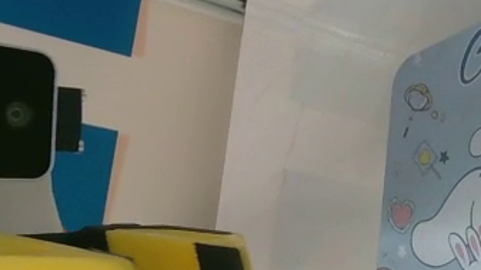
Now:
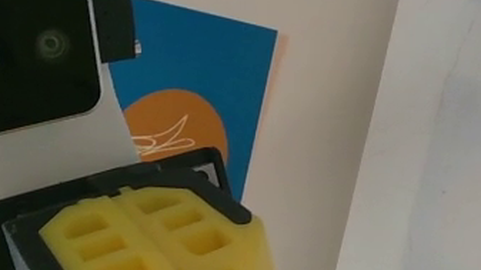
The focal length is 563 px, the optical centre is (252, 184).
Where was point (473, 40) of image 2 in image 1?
[306, 120]
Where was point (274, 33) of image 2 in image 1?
[115, 134]
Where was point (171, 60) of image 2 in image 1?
hidden
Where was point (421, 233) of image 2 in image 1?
out of view
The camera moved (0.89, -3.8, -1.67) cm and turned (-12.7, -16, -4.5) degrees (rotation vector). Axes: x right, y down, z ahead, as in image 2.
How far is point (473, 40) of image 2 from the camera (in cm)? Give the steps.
Same point in image 1: (306, 120)
Lens distortion: small
With the camera's turn undone = (306, 120) rotated by (12.7, 16, 4.5) degrees = (493, -11)
Parallax in y = -11 - 40 = -51 px
Pixels from centre = -11 - 184 = -195 px
Depth = (focal length · move down - pixels from centre · move ahead) / parallax = (563 · (-3.8) - (-195) · (-1.67)) / (-51) = (-2139.4 - 325.65) / (-51) = -2465.05 / (-51) = 48.3 cm
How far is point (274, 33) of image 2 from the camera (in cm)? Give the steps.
Same point in image 1: (115, 134)
Lens distortion: small
With the camera's turn undone = (115, 134) rotated by (12.7, 16, 4.5) degrees = (282, 1)
Parallax in y = 1 - 33 = -32 px
Pixels from centre = 1 - 184 = -183 px
Depth = (focal length · move down - pixels from centre · move ahead) / parallax = (563 · (-3.8) - (-183) · (-1.67)) / (-32) = (-2139.4 - 305.61) / (-32) = -2445.01 / (-32) = 76.4 cm
